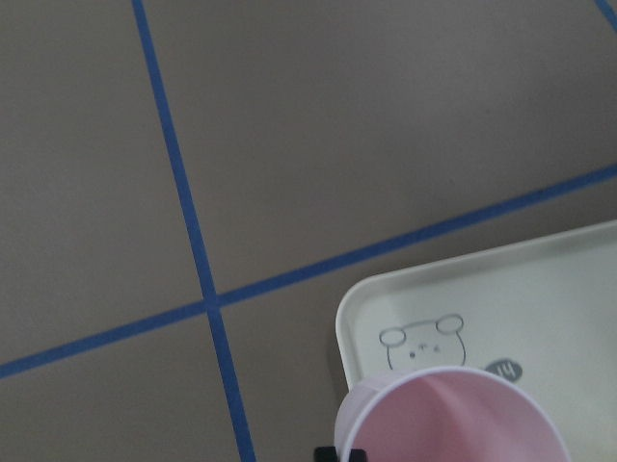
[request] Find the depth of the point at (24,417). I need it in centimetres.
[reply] Roughly 31.4 centimetres.
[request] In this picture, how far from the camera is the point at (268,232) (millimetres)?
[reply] Maybe 349 millimetres.
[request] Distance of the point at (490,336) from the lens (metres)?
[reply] 0.312 metres.
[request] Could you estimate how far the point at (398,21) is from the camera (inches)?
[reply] 16.1 inches, roughly.
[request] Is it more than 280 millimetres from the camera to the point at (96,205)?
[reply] Yes.
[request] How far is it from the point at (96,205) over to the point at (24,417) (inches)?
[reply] Close to 6.4 inches.
